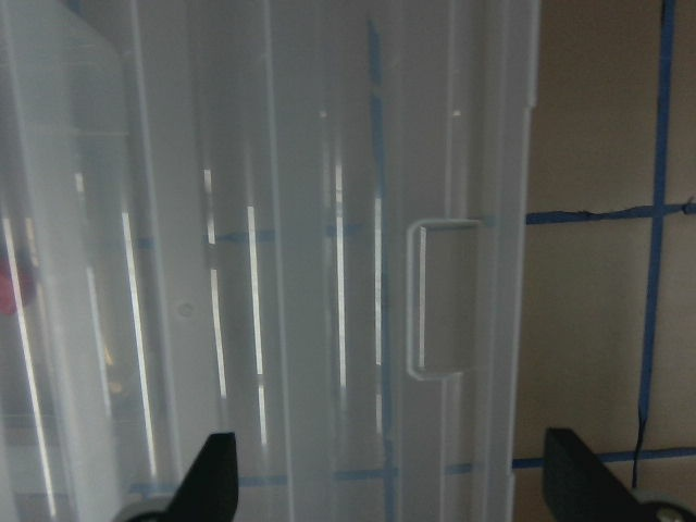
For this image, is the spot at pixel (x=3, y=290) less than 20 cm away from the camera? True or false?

false

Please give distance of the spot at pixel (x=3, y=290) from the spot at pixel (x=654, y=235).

Just about 53.8 cm.

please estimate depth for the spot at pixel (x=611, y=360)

46.0 cm from the camera.

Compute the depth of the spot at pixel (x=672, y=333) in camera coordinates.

Roughly 45.4 cm.

